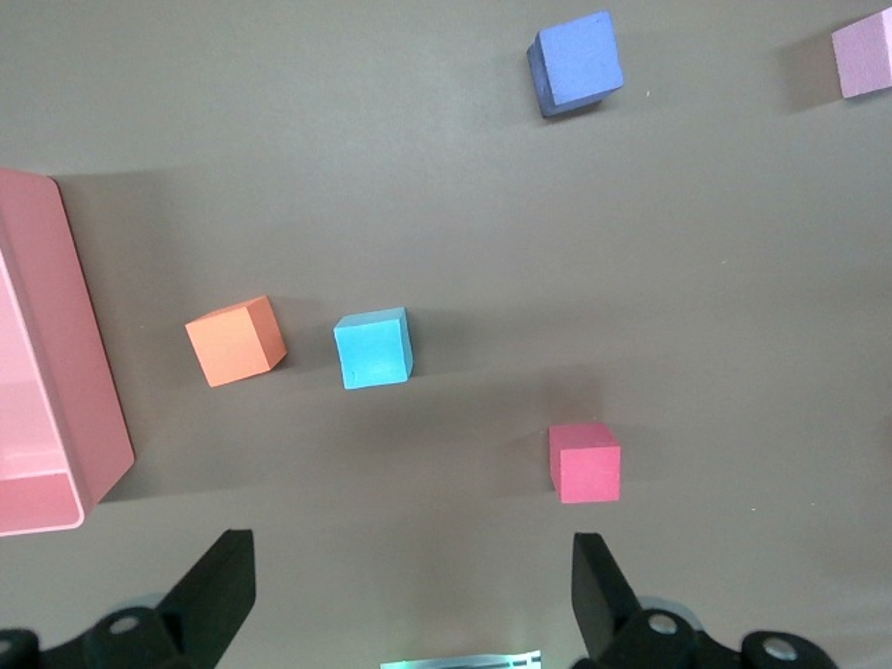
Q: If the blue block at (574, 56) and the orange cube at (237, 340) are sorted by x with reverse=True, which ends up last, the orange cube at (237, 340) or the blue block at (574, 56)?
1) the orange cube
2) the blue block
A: 1) the orange cube
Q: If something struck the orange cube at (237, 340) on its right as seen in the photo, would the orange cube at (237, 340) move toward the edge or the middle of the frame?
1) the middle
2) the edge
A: 2) the edge
